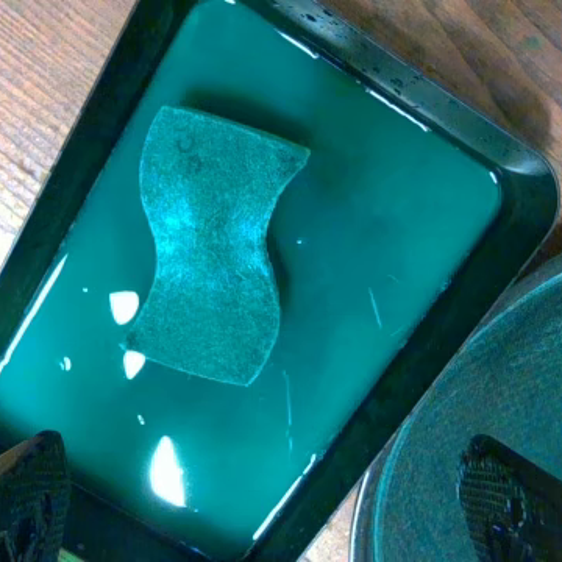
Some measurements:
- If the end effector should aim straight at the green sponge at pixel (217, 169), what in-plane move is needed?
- Correction is 1.9 cm to the left and 2.1 cm up.
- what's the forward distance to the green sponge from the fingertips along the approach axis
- 14.2 cm along the approach axis.
